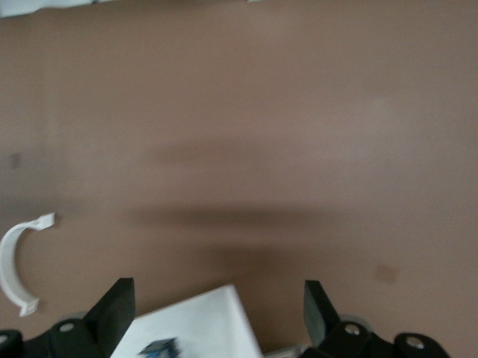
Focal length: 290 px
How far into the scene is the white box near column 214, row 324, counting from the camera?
~0.334 meters
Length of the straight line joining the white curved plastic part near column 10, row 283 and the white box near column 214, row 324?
~0.476 meters
